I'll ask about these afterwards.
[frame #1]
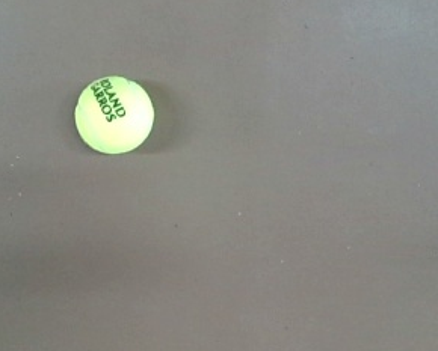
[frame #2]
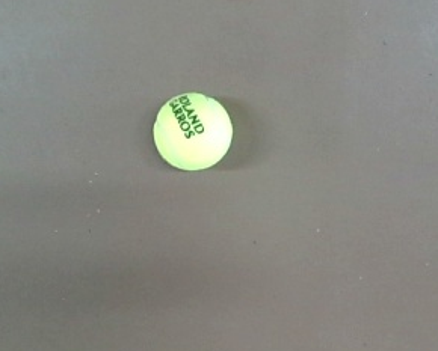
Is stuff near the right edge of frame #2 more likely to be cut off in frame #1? no
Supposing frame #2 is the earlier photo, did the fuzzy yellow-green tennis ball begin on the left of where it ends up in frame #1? no
